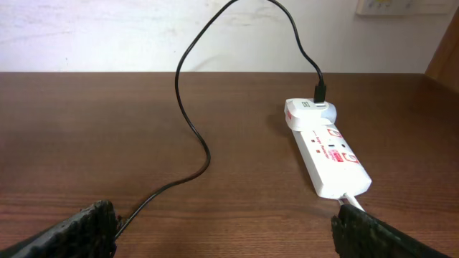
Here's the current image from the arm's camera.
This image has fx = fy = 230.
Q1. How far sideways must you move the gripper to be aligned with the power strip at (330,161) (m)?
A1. 0.126 metres right

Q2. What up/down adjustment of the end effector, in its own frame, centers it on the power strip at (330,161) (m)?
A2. 0.086 metres down

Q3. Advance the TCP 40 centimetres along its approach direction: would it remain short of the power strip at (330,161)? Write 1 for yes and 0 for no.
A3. 0

